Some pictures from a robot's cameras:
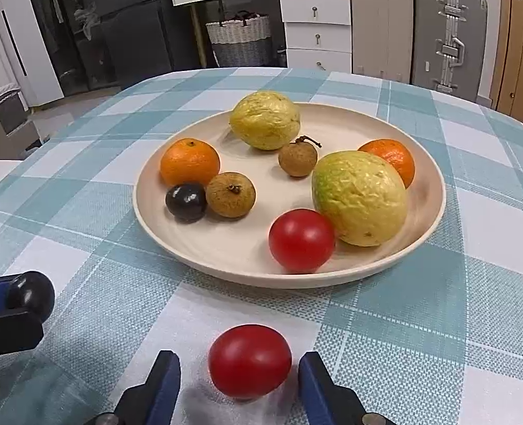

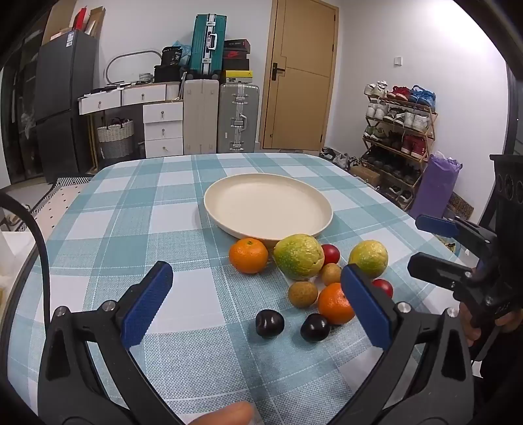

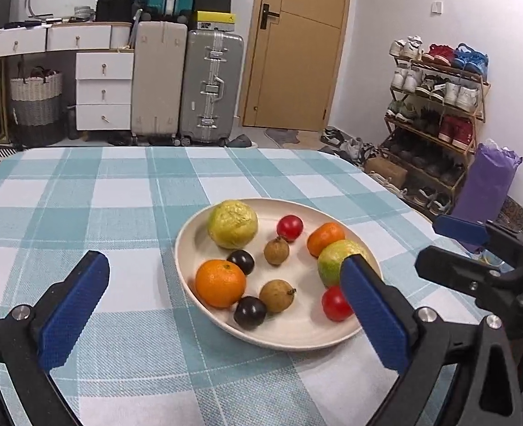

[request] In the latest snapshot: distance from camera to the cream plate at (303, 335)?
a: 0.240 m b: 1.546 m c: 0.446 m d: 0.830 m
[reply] a: 0.240 m
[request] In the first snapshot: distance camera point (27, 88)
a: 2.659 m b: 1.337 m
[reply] a: 2.659 m
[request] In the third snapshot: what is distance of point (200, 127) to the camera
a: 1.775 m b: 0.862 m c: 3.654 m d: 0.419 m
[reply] a: 1.775 m
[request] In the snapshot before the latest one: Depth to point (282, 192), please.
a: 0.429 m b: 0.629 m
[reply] a: 0.429 m
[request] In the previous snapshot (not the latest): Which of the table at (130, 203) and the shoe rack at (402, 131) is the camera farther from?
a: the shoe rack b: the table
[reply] a: the shoe rack
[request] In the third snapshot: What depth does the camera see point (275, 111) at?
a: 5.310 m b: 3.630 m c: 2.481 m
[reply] c: 2.481 m
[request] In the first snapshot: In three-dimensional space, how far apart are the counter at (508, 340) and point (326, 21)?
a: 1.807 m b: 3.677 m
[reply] a: 1.807 m
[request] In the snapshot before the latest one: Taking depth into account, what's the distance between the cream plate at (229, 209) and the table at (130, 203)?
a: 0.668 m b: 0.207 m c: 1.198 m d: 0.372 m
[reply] b: 0.207 m
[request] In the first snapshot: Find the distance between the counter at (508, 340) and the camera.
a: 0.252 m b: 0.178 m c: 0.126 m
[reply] c: 0.126 m
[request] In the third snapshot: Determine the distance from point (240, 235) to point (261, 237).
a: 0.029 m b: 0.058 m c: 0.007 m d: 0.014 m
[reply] b: 0.058 m
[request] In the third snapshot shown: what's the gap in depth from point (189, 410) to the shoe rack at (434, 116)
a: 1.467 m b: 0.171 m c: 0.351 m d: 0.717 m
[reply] a: 1.467 m
